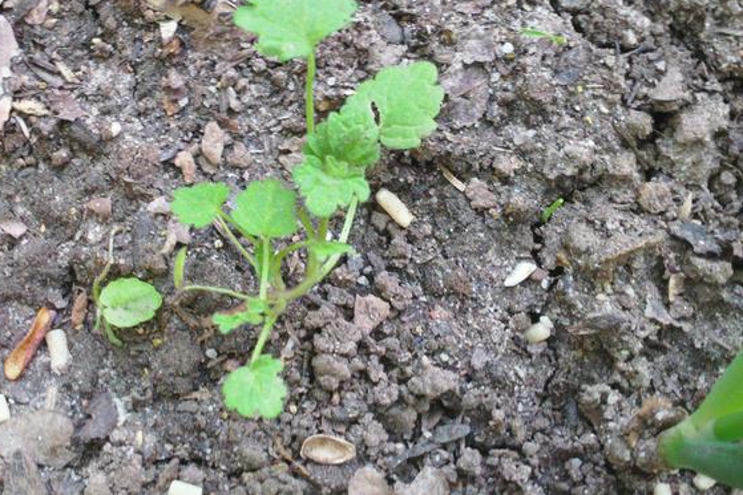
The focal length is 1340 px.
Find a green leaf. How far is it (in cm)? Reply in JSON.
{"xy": [285, 3], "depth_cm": 25.5}
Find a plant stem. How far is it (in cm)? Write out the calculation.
Location: (310, 92)
Edge pixels: (309, 136), (311, 52)
Apparent size = √((311 − 309)² + (136 − 52)²) = 84 px
Real size ≈ 1.7 cm
Distance from the camera = focal length × real size / apparent size = 1340 × 1.7 / 84 = 27.1 cm
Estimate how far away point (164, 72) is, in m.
0.309
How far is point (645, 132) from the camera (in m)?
0.302
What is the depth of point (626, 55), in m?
0.311
